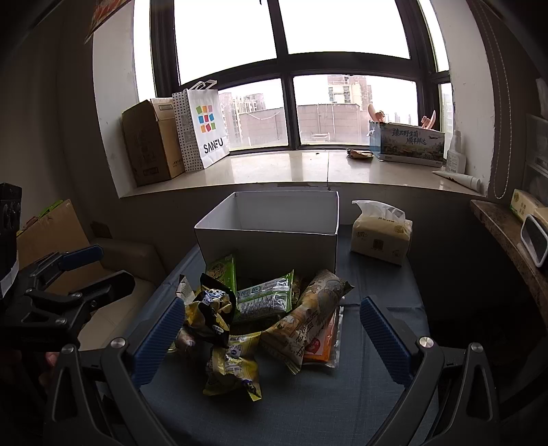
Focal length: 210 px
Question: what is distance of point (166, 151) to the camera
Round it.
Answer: The range from the camera to point (166, 151) is 0.79 m.

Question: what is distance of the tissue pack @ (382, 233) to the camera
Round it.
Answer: The range from the camera to the tissue pack @ (382, 233) is 0.41 m.

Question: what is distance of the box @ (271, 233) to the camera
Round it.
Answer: The range from the camera to the box @ (271, 233) is 0.37 m.

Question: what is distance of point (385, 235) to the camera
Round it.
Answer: The range from the camera to point (385, 235) is 0.40 m.

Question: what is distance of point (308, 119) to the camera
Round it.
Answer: The range from the camera to point (308, 119) is 0.96 m.

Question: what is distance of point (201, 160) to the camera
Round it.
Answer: The range from the camera to point (201, 160) is 0.88 m.

